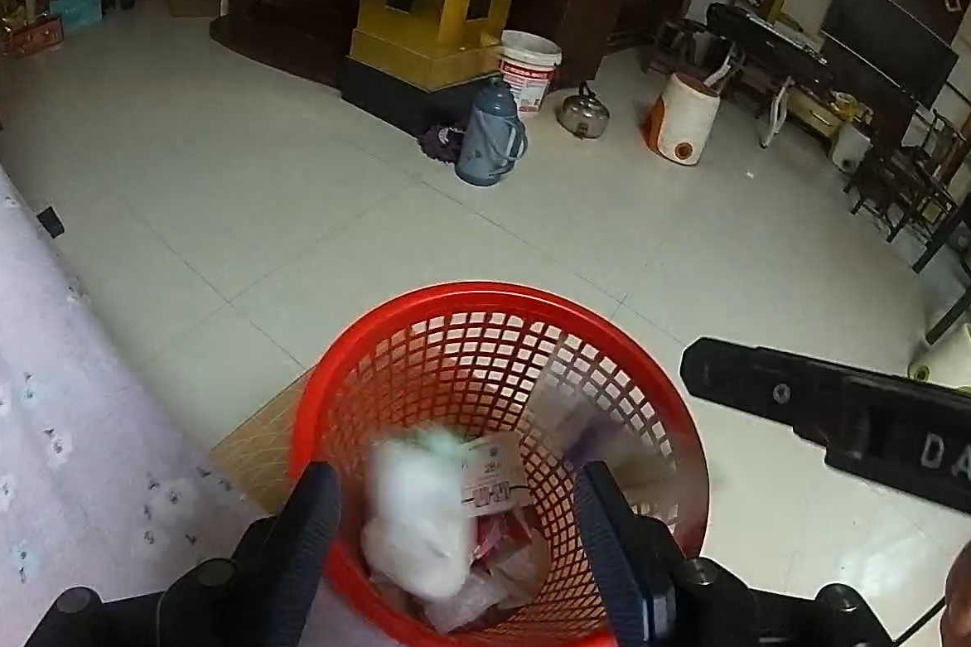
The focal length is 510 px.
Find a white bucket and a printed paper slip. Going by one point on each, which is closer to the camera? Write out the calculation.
White bucket: pixel (530, 75), depth ≈ 198.5 cm
Printed paper slip: pixel (491, 473), depth ≈ 30.7 cm
Depths: 30.7 < 198.5
Answer: printed paper slip
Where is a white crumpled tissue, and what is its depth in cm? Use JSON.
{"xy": [417, 519], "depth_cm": 26.4}
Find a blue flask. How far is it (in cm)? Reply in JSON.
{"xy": [491, 133], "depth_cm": 157.6}
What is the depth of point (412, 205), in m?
1.616
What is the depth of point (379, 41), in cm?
172.3
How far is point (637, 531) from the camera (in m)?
0.087
